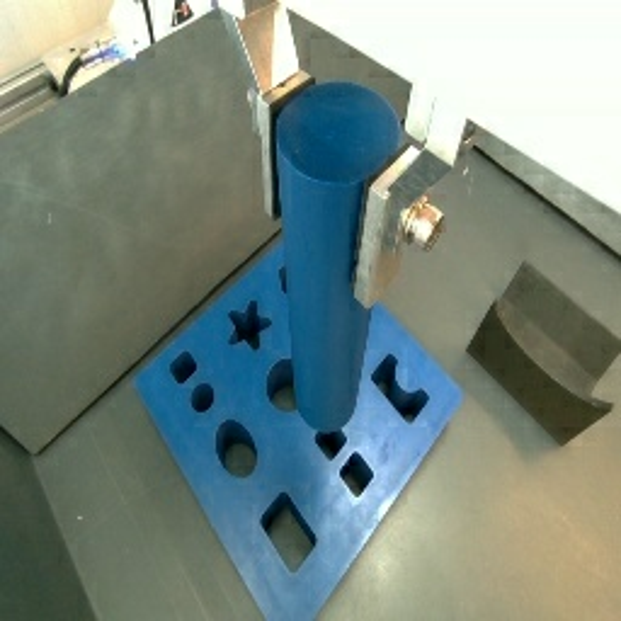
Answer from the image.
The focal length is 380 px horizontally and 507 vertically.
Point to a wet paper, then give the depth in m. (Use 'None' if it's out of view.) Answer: None
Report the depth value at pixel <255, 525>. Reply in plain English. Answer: About 0.313 m.
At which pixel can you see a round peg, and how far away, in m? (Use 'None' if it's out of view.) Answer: <333, 268>, 0.133 m
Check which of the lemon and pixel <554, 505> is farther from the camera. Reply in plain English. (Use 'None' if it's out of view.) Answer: None
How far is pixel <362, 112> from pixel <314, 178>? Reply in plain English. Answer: Estimated: 0.030 m.
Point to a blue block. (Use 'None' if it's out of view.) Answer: <282, 522>
